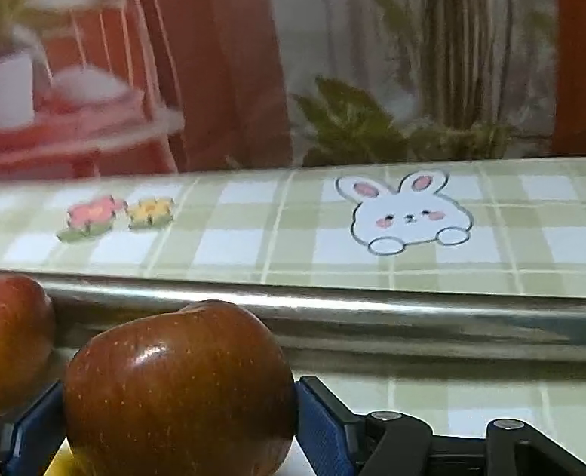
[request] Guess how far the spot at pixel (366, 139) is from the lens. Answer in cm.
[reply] 57.8 cm
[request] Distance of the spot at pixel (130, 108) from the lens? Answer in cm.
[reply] 57.0 cm
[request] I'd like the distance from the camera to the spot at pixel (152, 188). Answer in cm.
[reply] 38.7 cm
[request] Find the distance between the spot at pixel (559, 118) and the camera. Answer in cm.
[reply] 53.5 cm
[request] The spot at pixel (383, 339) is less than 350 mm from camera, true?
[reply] yes
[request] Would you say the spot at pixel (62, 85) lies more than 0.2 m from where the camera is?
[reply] yes
